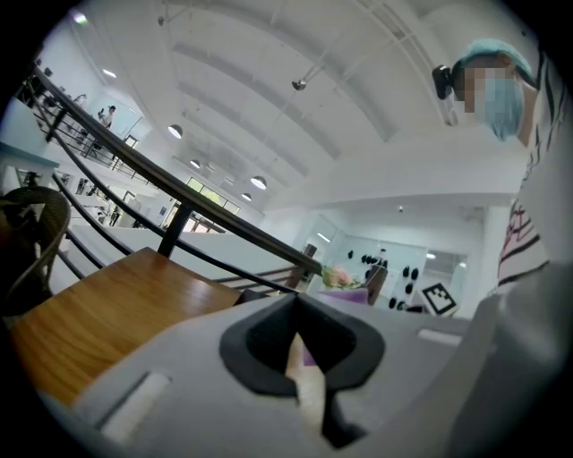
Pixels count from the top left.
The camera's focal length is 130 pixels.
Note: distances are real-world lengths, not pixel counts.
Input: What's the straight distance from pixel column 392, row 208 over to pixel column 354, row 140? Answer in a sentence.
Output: The actual distance between pixel column 392, row 208 and pixel column 354, row 140 is close to 232 cm.
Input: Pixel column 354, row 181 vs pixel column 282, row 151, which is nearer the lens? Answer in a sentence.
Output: Checking pixel column 354, row 181 against pixel column 282, row 151, the one with less depth is pixel column 354, row 181.
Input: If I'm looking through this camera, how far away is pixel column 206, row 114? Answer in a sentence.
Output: Pixel column 206, row 114 has a depth from the camera of 356 cm.
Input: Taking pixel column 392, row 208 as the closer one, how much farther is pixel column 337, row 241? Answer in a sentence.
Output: Compared with pixel column 392, row 208, pixel column 337, row 241 is farther from the lens by 168 cm.
